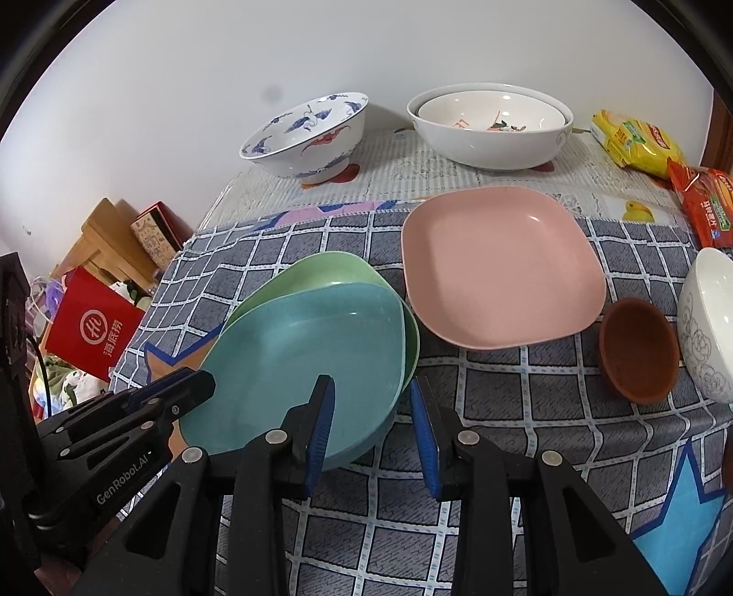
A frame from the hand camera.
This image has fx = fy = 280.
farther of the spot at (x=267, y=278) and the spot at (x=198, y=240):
the spot at (x=198, y=240)
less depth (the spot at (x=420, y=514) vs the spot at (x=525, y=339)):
the spot at (x=420, y=514)
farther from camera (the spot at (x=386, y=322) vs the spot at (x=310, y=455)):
the spot at (x=386, y=322)
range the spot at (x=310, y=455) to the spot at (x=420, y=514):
108 millimeters
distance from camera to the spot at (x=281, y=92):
334 millimeters
